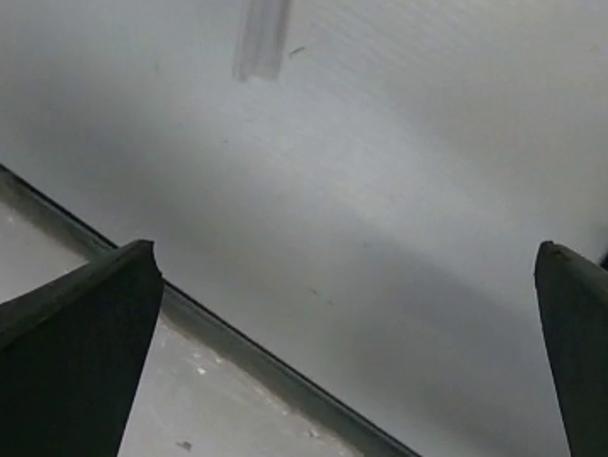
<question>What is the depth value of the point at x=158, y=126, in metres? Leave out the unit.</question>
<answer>0.262</answer>
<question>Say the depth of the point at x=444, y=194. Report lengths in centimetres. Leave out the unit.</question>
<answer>22.3</answer>
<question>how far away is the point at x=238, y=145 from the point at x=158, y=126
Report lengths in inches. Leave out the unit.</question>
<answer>1.4</answer>
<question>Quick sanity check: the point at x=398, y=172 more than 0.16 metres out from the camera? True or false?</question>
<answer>True.</answer>
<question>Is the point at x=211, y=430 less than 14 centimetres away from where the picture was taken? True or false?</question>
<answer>False.</answer>
